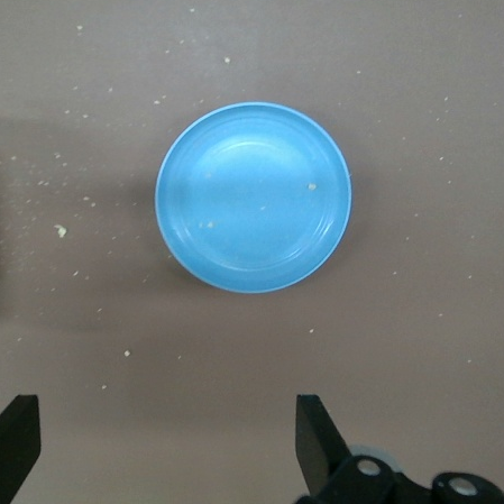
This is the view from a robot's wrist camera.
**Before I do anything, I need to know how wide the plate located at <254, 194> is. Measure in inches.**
around 7.8 in

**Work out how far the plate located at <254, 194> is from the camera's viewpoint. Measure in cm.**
around 46.1 cm

